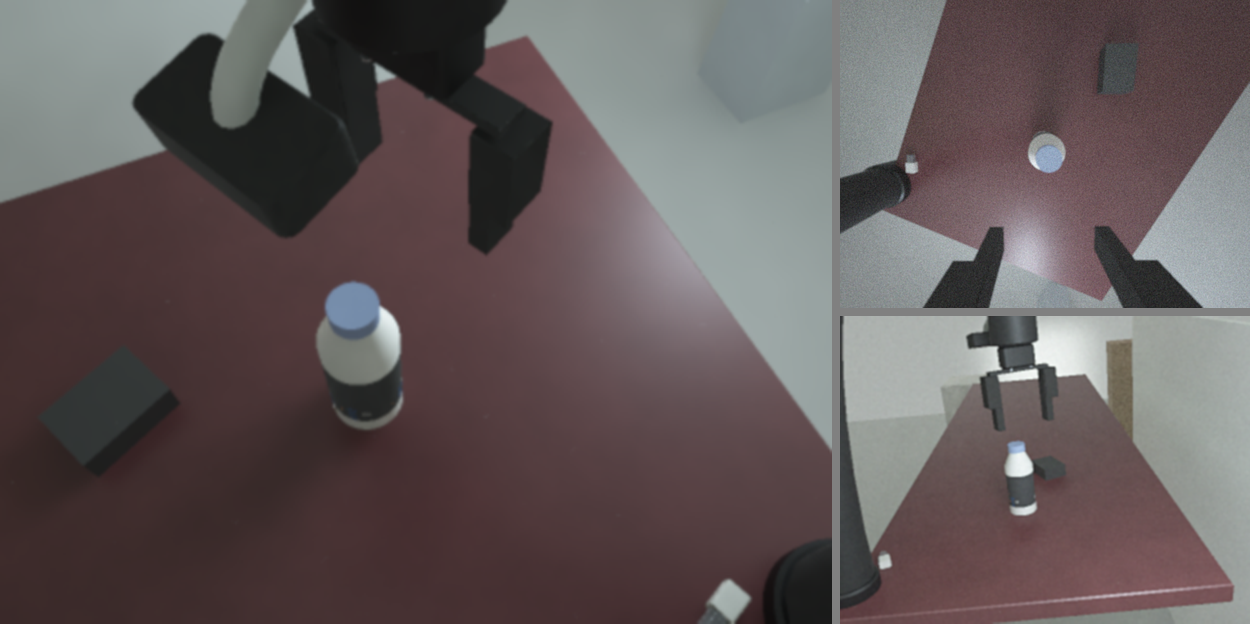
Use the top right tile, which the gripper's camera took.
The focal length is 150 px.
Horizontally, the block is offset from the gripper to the right.
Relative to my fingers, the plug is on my left.
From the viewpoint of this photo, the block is 9.8 inches away.
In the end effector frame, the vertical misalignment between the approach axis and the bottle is 2.6 inches up.
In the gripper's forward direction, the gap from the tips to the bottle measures 1.8 inches.
